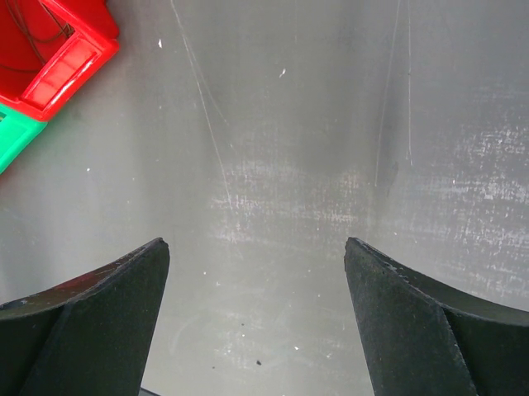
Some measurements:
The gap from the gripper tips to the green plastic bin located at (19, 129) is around 0.30 m.
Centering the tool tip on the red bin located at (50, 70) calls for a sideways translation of 0.17 m left.
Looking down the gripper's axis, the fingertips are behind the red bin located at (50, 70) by 0.17 m.
